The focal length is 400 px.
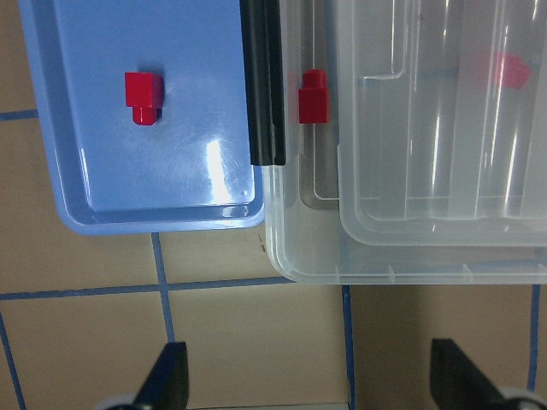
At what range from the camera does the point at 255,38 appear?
0.275 meters

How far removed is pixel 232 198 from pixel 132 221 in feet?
0.400

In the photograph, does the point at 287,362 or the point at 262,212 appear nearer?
the point at 262,212

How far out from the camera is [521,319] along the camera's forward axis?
503mm

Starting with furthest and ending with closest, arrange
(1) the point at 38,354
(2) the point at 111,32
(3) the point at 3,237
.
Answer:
(1) the point at 38,354 → (3) the point at 3,237 → (2) the point at 111,32

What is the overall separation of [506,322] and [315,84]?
38.4 centimetres

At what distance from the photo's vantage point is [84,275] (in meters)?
0.522

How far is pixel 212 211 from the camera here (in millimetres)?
484

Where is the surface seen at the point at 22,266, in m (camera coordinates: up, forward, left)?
(-0.079, 0.524, 0.336)

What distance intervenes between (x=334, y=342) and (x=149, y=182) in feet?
1.035

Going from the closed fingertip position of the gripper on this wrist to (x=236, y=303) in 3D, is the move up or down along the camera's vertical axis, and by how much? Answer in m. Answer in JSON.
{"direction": "down", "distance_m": 0.070}

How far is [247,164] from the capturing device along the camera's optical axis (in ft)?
1.562

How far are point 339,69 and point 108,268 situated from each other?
38.1 centimetres

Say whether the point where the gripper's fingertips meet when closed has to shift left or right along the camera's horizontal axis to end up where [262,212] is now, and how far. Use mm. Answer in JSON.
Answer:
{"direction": "left", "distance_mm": 28}

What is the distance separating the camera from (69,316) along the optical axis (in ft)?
1.762

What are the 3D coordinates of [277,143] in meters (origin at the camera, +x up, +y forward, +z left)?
(0.046, 0.289, -0.001)

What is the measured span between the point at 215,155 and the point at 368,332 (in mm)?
300

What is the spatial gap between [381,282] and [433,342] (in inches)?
7.36

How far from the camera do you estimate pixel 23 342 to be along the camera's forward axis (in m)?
0.550

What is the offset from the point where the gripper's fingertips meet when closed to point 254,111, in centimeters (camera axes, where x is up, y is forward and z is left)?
(12.7, 12.8, 2.8)

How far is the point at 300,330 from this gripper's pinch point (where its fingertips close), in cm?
37.9

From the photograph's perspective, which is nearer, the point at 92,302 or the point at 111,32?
the point at 111,32

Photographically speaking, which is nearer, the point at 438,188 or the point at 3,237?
the point at 438,188

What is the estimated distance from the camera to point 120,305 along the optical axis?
0.529m

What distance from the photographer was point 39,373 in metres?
0.560

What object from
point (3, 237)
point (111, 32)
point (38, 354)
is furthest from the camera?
point (38, 354)

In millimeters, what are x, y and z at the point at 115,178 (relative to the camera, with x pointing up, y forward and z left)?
(34, 488, 197)
